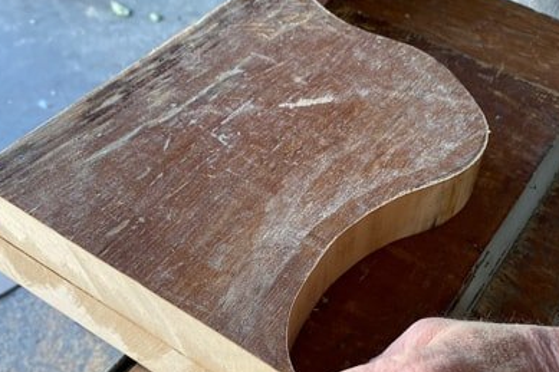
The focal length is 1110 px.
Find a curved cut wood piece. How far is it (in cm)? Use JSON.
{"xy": [239, 175], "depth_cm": 43.3}
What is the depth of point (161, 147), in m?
0.441
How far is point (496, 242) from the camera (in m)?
0.463
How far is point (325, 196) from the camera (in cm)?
42.9
